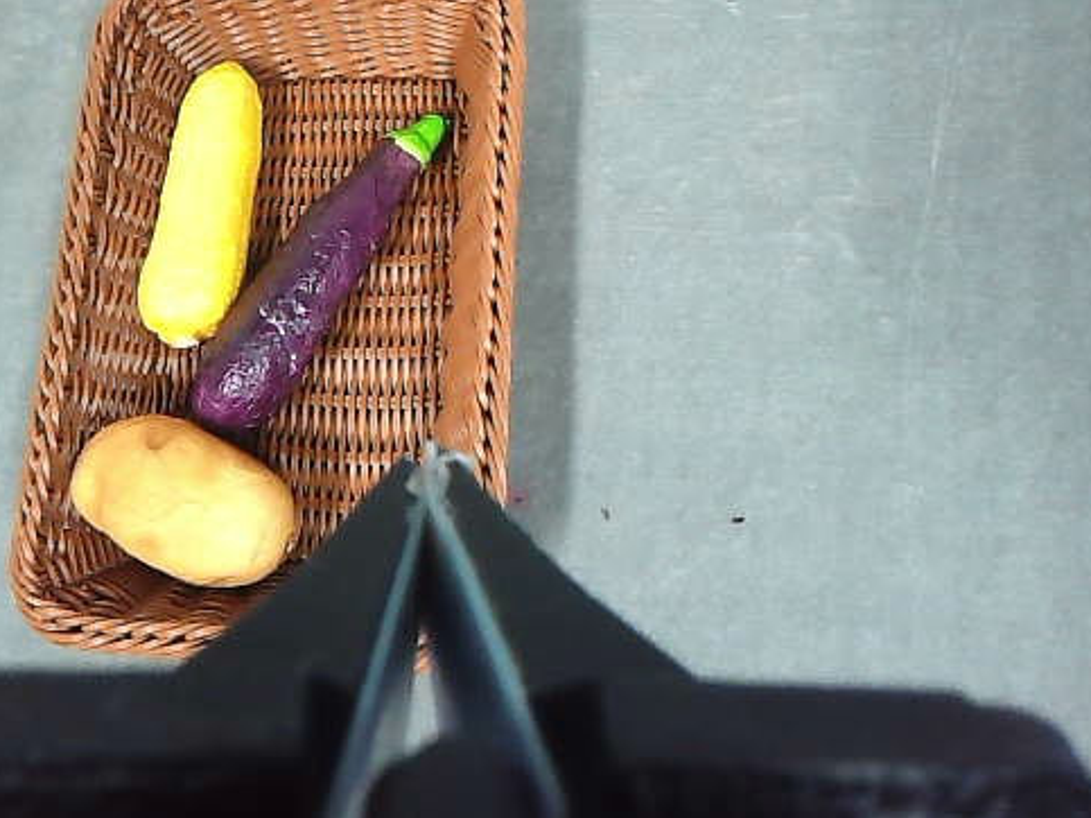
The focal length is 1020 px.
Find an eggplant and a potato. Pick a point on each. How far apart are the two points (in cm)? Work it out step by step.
Eggplant: pixel (312, 281), depth ~ 41.7 cm
Potato: pixel (184, 502), depth ~ 38.5 cm
Difference across the image ~ 9.5 cm
Depth difference = 41.7 - 38.5 = 3.2 cm
Straight-line distance = sqrt(difference across the image**2 + depth difference**2) = sqrt(9.5**2 + 3.2**2) = 10.0 cm
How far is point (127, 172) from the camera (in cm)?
45.3
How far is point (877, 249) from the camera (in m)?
0.44
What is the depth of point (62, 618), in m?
0.38
